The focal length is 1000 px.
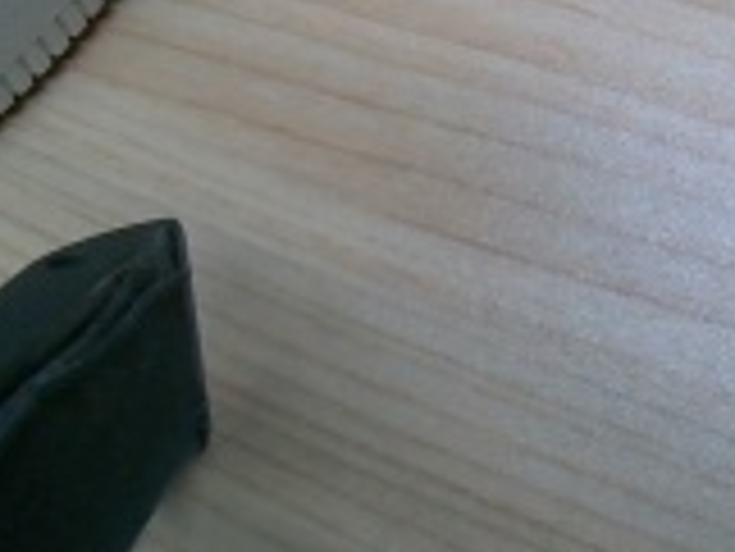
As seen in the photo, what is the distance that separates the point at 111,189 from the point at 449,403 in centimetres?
4.7

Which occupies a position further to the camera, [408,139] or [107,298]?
[408,139]

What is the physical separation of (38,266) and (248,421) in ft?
0.11

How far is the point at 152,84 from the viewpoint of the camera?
125mm

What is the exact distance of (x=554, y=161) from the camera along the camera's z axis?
0.11 m

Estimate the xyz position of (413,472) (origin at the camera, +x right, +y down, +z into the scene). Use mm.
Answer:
(5, 19, 101)

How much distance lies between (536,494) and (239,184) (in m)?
0.05

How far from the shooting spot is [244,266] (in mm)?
114

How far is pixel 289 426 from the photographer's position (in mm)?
106

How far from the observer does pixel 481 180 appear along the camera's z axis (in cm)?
11.2

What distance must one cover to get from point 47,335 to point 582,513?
5.2 centimetres

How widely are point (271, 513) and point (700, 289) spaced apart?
4.9cm

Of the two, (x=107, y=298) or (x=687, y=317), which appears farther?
(x=687, y=317)

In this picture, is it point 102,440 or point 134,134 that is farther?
point 134,134

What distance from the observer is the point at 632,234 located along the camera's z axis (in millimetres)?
106

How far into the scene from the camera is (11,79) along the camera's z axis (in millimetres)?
121

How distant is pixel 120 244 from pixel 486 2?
0.194 ft

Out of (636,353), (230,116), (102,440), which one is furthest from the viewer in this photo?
(230,116)

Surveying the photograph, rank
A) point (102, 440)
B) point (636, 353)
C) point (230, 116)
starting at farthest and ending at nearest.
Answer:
point (230, 116)
point (636, 353)
point (102, 440)

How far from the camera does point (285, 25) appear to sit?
0.12 meters

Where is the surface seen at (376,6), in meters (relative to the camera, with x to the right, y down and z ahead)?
(0.001, -0.033, 0.123)

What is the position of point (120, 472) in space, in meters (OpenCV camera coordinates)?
(-0.017, 0.014, 0.077)

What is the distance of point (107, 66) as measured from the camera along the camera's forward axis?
0.418ft
